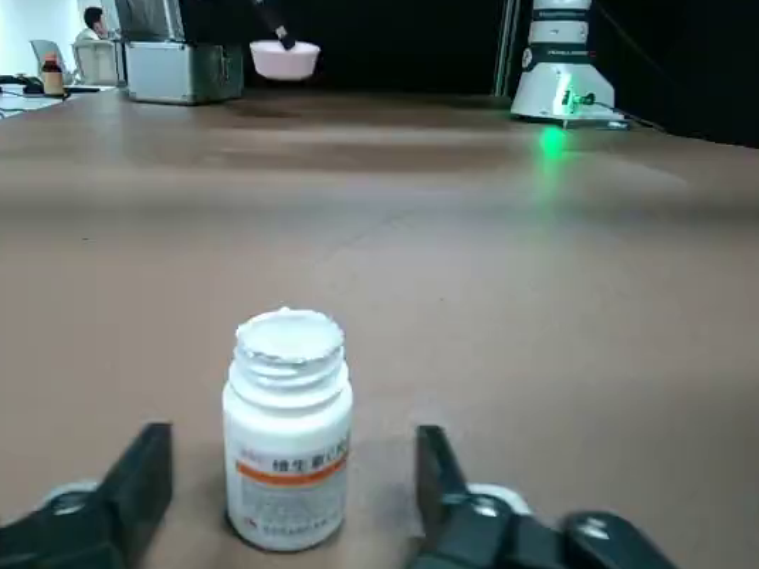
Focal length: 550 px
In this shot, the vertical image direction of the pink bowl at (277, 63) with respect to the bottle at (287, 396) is up.
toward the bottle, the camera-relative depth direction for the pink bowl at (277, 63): closer
